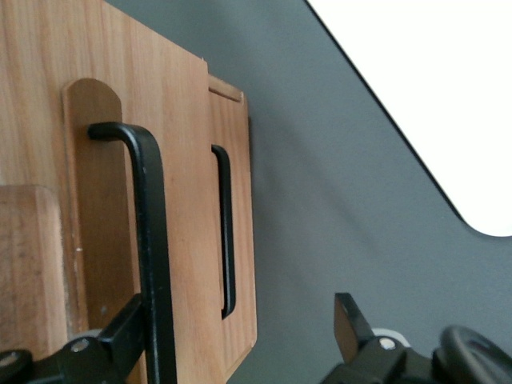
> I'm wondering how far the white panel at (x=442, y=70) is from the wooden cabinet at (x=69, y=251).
36.3 cm
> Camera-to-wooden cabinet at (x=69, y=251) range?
13.9 cm
